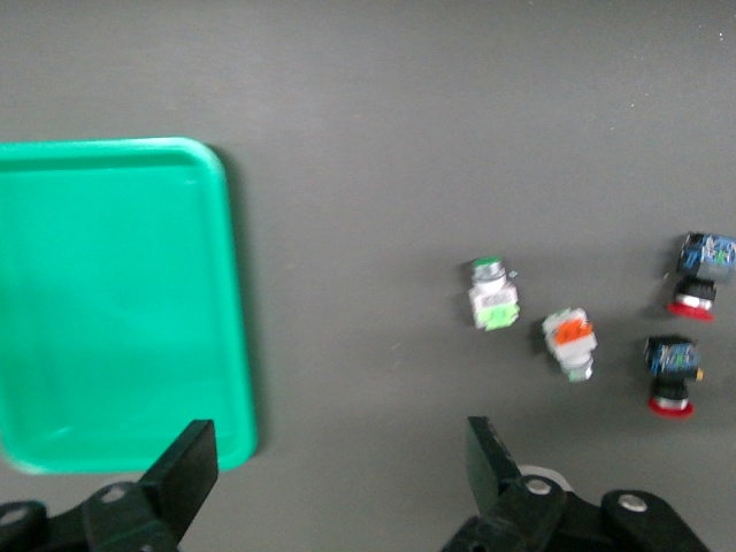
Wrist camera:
(1) The green tray located at 123,336, relative to the gripper: left side or right side?
A: right
B: left
Solution: B
(2) Estimate the camera's range to the green tray located at 123,336.
A: 45.5cm
B: 25.6cm
Solution: A
